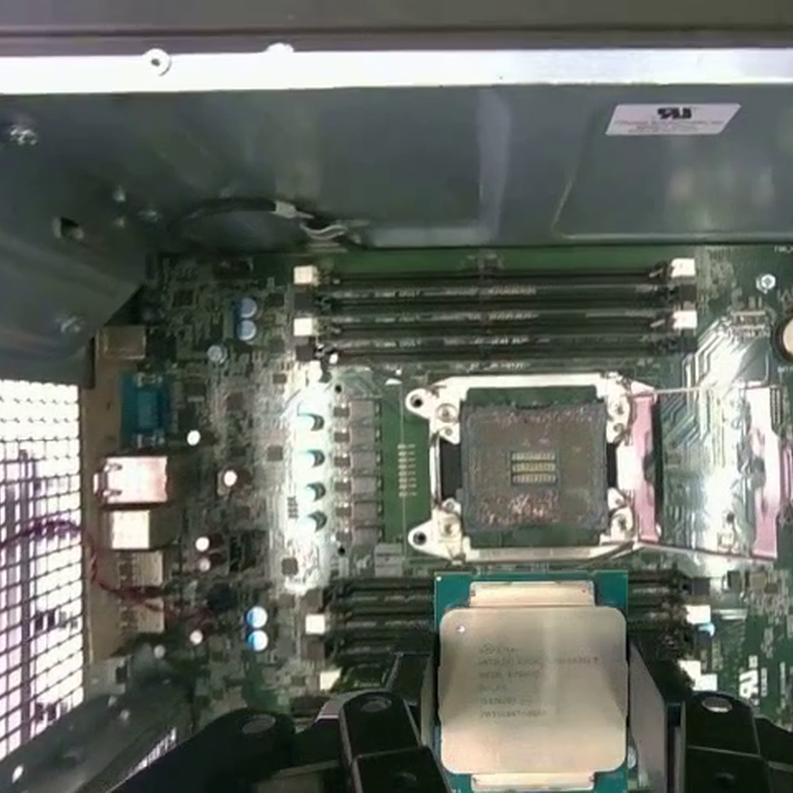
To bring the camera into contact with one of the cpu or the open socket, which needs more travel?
the open socket
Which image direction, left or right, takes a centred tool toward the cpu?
right
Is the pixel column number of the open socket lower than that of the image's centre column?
no
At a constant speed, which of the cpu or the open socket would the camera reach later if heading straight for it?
the open socket
